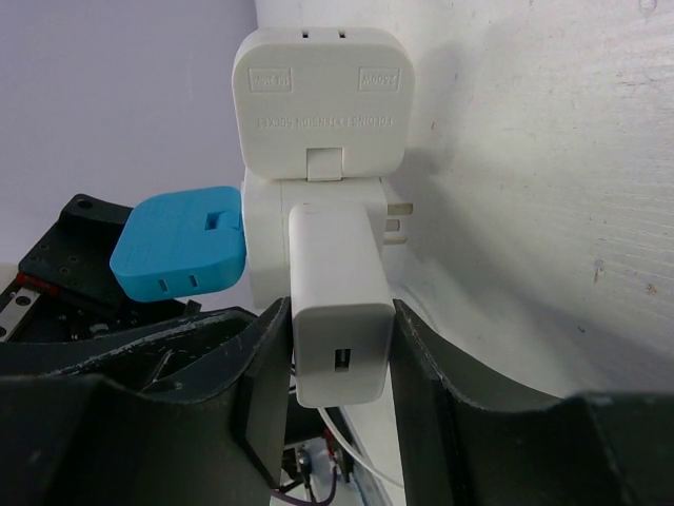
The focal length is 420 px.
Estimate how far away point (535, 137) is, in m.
0.129
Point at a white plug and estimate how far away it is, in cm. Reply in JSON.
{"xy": [323, 94], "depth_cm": 14.5}
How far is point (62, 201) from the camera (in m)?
0.653
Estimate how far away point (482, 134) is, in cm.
15.5
